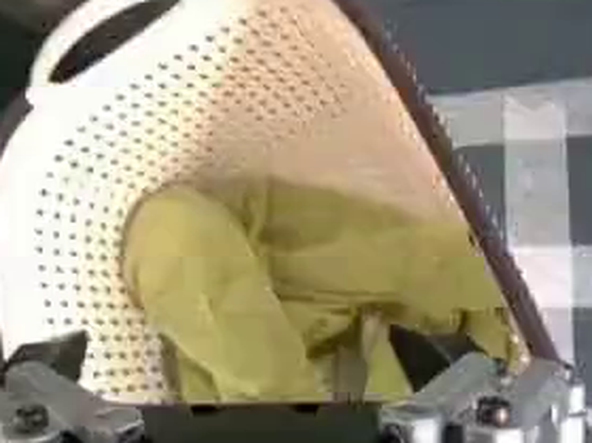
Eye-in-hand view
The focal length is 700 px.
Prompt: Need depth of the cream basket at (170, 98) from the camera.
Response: The depth is 0.483m.

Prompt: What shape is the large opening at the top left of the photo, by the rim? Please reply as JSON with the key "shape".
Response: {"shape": "oval"}

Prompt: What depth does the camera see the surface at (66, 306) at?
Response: It's about 0.490m away.

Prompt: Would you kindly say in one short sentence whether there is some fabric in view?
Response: Yes, there is some fabric in view.

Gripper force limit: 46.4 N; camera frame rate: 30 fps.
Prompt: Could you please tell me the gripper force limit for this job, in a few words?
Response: It is 46.4 N.

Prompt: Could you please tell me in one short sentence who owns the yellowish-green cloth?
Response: I can't tell from the photo who owns it.

